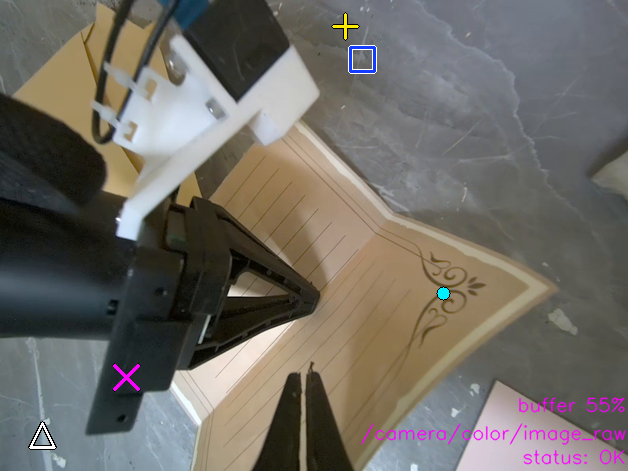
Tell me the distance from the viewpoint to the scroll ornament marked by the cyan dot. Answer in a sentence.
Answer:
From the lens, the scroll ornament marked by the cyan dot is about 106 millimeters away.
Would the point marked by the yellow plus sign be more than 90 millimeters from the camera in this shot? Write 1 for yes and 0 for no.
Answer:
1
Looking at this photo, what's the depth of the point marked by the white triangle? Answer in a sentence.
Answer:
The camera is separated from the point marked by the white triangle by 186 millimeters.
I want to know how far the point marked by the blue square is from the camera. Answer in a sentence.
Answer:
The z-distance from the camera to the point marked by the blue square is 194 millimeters.
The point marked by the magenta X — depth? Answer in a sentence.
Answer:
The depth of the point marked by the magenta X is 77 millimeters.
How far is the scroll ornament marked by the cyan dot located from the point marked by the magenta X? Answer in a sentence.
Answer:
The straight-line distance between the scroll ornament marked by the cyan dot and the point marked by the magenta X is 113 millimeters.
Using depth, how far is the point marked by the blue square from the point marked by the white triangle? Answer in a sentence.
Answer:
The point marked by the blue square and the point marked by the white triangle sit about 352 millimeters from each other.
